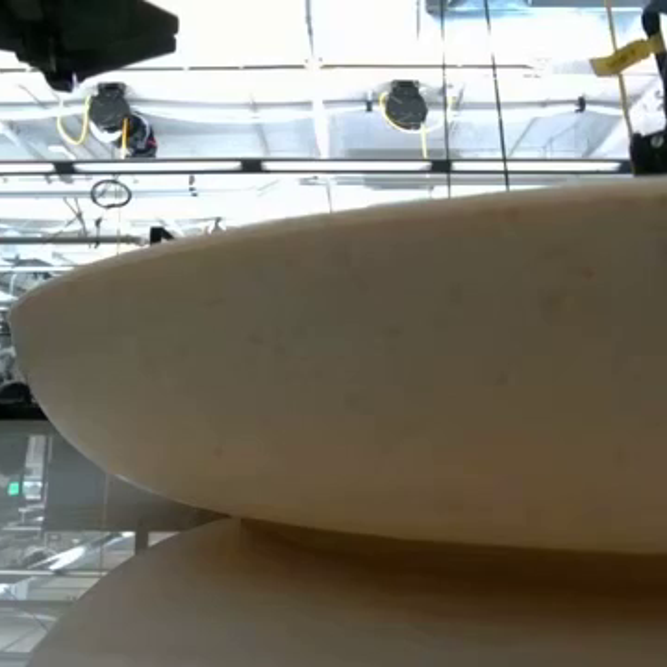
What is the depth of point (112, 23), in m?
0.386
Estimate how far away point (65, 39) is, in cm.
37.3
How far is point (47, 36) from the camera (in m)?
0.411
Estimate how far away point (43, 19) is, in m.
0.340
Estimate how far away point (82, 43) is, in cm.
38.7
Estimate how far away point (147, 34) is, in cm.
40.2
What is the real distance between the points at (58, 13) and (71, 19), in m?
0.014
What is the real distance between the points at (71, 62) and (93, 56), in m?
0.020
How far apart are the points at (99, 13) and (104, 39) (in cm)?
1.5
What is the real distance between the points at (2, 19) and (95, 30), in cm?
5.7
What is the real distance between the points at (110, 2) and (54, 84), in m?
0.113
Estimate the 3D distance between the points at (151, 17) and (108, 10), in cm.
2.6
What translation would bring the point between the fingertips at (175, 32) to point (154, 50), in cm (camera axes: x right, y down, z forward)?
-1.9, 0.7, 1.4
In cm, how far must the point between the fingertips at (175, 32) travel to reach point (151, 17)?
3.1
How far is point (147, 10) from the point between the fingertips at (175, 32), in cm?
3.3
